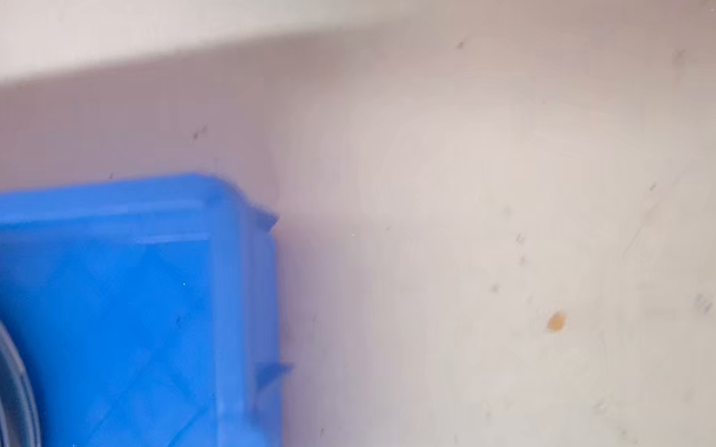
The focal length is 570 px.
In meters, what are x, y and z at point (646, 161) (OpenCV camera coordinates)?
(0.111, -0.023, 0.262)

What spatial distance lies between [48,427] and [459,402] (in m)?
0.21

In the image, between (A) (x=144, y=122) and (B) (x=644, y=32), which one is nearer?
(B) (x=644, y=32)

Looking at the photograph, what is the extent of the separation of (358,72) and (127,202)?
13.4 centimetres

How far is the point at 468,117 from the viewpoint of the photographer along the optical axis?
0.27 m

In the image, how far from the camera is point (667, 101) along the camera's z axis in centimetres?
26.2

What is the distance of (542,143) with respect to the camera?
0.27m

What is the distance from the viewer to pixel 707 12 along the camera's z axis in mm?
262

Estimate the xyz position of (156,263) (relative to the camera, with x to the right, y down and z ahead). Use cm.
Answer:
(-10.6, 2.0, 28.2)

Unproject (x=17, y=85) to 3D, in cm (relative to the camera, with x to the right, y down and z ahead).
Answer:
(-20.2, -7.7, 30.4)

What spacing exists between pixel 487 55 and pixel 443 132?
3.6 cm

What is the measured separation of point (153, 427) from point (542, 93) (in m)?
0.23

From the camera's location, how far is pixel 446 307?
26.7 centimetres

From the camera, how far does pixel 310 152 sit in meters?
0.28

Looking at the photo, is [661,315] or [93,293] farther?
[93,293]

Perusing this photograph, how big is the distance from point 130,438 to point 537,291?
207 millimetres

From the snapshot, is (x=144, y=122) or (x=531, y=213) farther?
(x=144, y=122)

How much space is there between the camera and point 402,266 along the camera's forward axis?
0.887 ft

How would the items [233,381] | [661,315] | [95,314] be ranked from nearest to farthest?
[233,381], [661,315], [95,314]

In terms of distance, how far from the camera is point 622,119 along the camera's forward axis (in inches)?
10.38

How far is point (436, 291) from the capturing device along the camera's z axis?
26.8cm

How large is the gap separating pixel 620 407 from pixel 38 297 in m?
0.28

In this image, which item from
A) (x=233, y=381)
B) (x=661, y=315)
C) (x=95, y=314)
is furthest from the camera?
(x=95, y=314)
